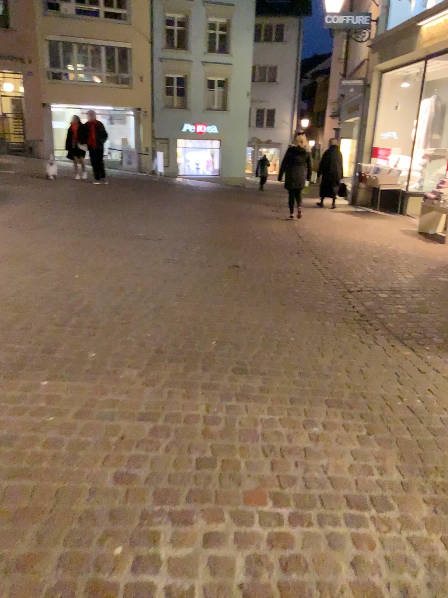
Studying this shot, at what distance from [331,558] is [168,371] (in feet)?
4.80

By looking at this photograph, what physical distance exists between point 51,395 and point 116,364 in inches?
18.5

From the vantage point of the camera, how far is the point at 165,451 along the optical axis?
2.12 meters

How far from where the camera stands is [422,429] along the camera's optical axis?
2.42m

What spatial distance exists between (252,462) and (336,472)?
349mm

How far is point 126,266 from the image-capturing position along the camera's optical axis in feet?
15.5

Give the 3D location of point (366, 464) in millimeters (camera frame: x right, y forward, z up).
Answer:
(613, 2127, -738)

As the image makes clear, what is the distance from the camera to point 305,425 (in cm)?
239

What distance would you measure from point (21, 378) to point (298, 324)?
200 centimetres

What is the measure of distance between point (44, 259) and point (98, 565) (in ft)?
11.6

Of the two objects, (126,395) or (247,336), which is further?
(247,336)

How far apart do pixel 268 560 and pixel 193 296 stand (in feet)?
8.94

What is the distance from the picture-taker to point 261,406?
253 centimetres

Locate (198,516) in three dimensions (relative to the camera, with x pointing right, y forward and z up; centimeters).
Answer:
(-9, 176, -79)

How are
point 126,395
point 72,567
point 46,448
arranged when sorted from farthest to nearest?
point 126,395, point 46,448, point 72,567

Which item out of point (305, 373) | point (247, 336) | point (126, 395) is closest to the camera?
point (126, 395)

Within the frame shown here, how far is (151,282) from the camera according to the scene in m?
4.38

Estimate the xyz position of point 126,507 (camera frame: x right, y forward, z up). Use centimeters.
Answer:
(-35, 179, -77)

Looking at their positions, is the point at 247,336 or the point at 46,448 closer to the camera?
the point at 46,448

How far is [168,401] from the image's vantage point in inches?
98.7

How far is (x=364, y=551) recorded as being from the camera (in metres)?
1.65

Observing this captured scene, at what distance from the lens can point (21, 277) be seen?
13.5 ft
